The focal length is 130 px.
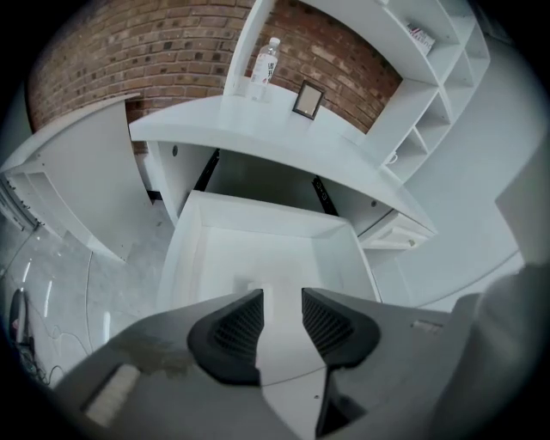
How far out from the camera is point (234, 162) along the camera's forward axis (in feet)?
1.395

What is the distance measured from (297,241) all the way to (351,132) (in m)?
0.693

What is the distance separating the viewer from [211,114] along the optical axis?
0.112 m

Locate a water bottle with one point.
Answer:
(265, 60)

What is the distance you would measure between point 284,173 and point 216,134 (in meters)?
0.421

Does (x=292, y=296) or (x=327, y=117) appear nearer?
(x=292, y=296)

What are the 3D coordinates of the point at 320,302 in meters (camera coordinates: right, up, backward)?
(0.031, -0.060, -0.083)

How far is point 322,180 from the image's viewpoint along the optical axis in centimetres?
42.5

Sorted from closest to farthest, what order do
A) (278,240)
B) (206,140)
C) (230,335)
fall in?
(230,335)
(206,140)
(278,240)

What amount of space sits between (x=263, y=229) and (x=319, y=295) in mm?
186

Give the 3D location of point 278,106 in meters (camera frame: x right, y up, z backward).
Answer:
(0.004, 0.494, -0.454)

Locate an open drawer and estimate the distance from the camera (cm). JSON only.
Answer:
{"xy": [258, 224], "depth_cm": 24.8}

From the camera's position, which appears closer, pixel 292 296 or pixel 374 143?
pixel 292 296

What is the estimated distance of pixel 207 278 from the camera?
18.2 cm

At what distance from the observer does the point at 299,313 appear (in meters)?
0.197

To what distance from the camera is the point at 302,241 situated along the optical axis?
0.962 feet

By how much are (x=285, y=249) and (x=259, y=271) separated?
75 millimetres

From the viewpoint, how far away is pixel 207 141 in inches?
3.40

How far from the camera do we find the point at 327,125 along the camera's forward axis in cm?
54.0
